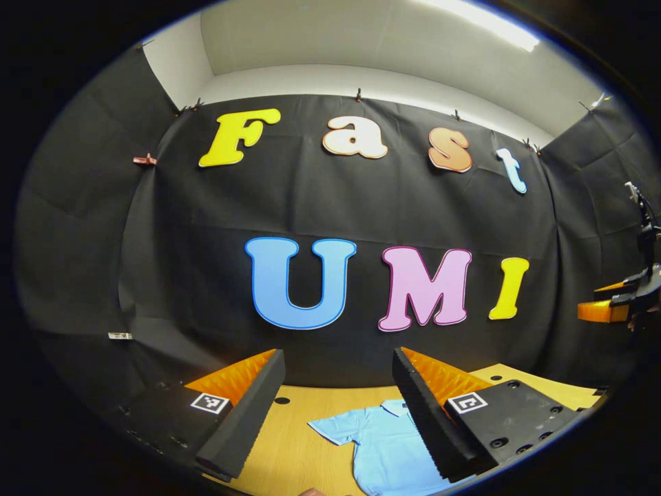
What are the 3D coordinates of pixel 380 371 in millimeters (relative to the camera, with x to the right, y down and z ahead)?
(168, 487, 629)

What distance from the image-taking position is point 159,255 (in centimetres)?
57.9

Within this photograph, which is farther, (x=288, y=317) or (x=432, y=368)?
(x=288, y=317)

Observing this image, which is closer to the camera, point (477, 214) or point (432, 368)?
point (432, 368)

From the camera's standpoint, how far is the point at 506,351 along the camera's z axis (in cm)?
64.7

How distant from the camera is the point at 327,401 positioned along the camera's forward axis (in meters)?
0.55

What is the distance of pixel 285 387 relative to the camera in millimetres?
634

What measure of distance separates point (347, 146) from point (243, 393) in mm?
772

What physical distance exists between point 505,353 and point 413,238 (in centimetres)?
79.9

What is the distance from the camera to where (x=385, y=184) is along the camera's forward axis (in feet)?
2.17

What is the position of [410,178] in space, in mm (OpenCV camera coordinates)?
(267, -271, 670)

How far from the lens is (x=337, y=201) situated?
644 millimetres

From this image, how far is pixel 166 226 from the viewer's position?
23.30 inches

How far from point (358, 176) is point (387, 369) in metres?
0.75

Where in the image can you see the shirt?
(385, 444)

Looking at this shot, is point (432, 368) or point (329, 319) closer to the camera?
point (432, 368)

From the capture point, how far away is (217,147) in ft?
2.09

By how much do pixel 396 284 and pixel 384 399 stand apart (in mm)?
472
